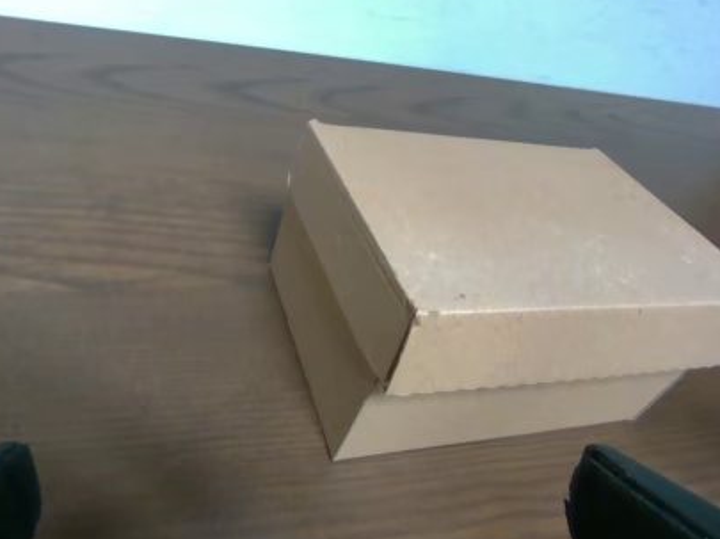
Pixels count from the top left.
The box at pixel x=505, y=296 measures 0.156 m across.
The camera is separated from the box at pixel x=505, y=296 by 0.215 m.
In real life, the box at pixel x=505, y=296 is about 0.222 m long.
